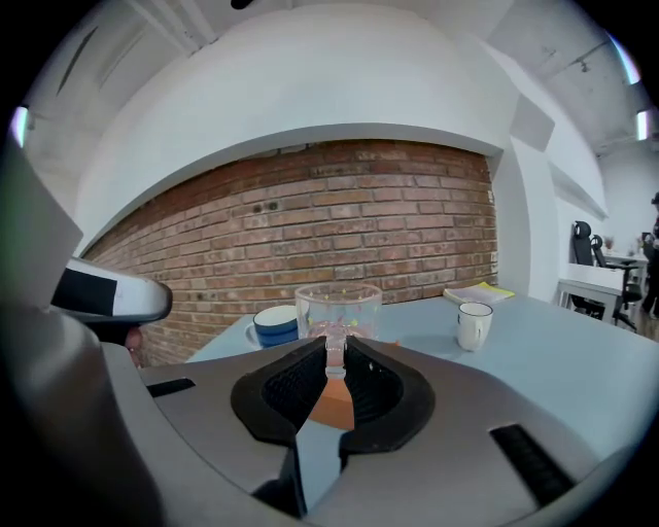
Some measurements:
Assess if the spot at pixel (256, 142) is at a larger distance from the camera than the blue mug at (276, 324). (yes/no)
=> Yes
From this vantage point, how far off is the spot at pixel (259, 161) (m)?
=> It's 0.549 meters away.
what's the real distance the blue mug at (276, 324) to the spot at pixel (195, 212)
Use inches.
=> Approximately 30.6 inches.
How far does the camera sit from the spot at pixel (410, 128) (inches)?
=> 16.5 inches, roughly.
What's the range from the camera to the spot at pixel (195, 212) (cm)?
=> Depth: 57.3 centimeters.
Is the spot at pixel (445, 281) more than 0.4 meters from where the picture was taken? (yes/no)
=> Yes
